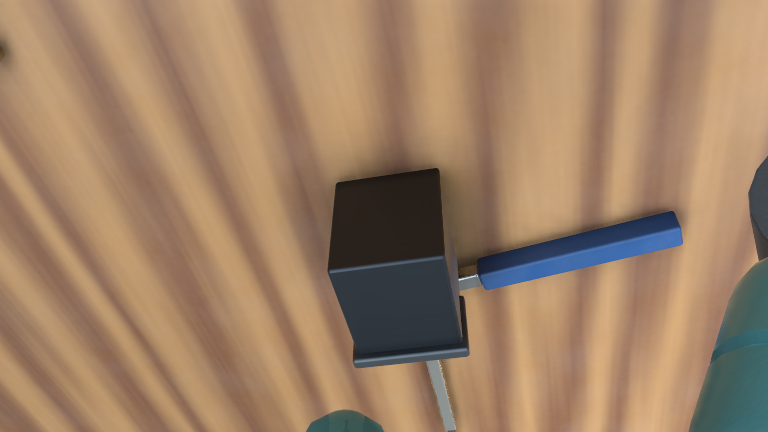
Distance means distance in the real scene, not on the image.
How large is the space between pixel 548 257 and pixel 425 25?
0.165 m

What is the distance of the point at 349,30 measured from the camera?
1.124 ft

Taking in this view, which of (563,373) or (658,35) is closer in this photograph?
(658,35)

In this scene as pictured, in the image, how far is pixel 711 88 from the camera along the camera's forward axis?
36.2 centimetres

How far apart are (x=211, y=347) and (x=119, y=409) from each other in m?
0.122

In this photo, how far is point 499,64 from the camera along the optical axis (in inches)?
13.95

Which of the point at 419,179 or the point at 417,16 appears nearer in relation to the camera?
the point at 417,16

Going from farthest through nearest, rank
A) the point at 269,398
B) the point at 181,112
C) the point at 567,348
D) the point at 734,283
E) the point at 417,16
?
1. the point at 269,398
2. the point at 567,348
3. the point at 734,283
4. the point at 181,112
5. the point at 417,16

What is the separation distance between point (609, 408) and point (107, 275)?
0.390 m

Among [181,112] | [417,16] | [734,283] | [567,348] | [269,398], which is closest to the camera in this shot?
[417,16]

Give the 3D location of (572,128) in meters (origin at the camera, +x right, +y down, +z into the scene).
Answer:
(0.101, -0.047, 0.380)

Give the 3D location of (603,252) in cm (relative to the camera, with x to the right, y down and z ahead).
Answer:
(13.0, 2.2, 42.2)

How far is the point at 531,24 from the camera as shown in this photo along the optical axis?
33.9 cm

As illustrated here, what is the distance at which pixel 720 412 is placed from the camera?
64 mm

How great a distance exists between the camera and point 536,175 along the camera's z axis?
15.86 inches

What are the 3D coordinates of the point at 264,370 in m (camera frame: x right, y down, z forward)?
(-0.090, 0.116, 0.536)

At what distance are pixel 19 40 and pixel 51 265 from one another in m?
0.166

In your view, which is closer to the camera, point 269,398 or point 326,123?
point 326,123

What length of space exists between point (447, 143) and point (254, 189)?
11.5cm

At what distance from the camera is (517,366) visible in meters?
0.528

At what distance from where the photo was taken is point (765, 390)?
6.2 centimetres

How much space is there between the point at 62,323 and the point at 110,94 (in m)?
0.208

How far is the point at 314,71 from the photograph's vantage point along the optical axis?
14.11 inches
